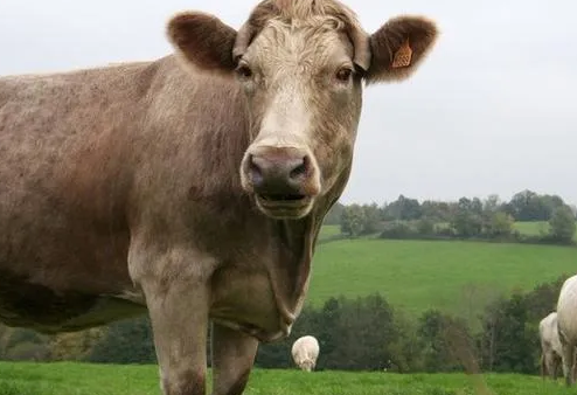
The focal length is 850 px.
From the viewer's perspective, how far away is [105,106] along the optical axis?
568cm

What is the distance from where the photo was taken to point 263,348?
135 feet

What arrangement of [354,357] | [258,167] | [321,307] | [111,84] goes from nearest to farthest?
[258,167], [111,84], [354,357], [321,307]

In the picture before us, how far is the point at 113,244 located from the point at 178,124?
0.88 m

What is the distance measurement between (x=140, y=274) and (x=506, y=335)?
3435 millimetres

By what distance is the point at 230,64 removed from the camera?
200 inches

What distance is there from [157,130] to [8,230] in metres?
1.24

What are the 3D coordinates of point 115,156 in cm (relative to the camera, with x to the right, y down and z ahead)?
(-110, -26, 539)

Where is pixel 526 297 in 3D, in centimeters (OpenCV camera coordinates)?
(140, 59, 497)

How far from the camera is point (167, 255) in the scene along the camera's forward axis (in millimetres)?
4954

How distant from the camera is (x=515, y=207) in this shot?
2832mm

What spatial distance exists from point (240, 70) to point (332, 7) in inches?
25.4

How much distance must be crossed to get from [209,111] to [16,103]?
5.44ft

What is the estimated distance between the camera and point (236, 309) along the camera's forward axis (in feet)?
17.2

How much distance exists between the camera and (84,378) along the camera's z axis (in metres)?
15.6

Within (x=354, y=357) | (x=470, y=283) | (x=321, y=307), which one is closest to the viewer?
(x=470, y=283)

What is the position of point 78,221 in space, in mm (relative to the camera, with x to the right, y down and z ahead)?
(-1346, 155, 5423)

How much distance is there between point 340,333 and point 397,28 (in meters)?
24.9

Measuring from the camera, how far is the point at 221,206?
492 centimetres

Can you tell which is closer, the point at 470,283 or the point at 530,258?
the point at 470,283

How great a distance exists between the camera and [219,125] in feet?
16.8

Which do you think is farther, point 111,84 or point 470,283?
point 111,84
